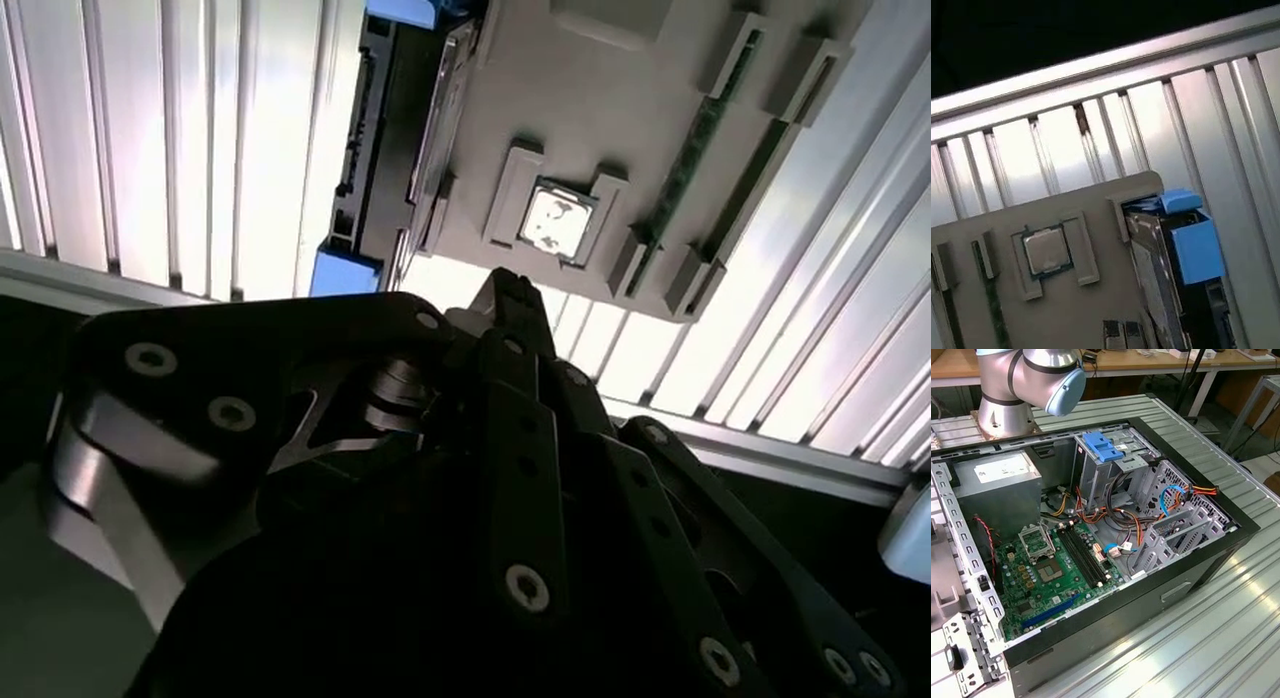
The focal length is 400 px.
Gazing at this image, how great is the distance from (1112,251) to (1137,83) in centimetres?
14.5

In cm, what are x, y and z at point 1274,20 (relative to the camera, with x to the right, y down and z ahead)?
(14.9, -13.5, 35.6)

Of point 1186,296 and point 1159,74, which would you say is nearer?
point 1186,296

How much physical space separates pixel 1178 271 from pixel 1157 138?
0.18 m

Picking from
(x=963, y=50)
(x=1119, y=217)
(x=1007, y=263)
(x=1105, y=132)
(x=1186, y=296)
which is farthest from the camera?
(x=963, y=50)

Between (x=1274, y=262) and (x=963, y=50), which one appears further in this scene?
(x=963, y=50)

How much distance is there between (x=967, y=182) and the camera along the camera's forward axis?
1.107 feet

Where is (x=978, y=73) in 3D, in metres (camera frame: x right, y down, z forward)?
(-0.364, -0.288, 1.145)

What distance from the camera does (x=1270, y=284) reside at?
0.35m

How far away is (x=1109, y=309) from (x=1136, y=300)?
0.077ft

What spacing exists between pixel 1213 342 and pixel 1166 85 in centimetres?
23.3

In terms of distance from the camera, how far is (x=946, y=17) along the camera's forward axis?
1.16 metres

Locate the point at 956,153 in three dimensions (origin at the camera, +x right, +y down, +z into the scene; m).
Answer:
(-0.126, -0.018, 0.338)

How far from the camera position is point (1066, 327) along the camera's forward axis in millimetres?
326

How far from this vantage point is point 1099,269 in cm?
33.0

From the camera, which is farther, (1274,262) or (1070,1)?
(1070,1)

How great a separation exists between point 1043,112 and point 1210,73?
152 millimetres

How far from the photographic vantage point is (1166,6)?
1194 millimetres

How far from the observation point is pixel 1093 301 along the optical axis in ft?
1.08

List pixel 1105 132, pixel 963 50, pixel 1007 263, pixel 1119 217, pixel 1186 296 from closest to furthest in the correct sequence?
pixel 1186 296
pixel 1119 217
pixel 1007 263
pixel 1105 132
pixel 963 50

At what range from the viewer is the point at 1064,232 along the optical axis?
12.86 inches

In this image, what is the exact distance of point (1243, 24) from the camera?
355mm

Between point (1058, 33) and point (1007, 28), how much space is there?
147 mm
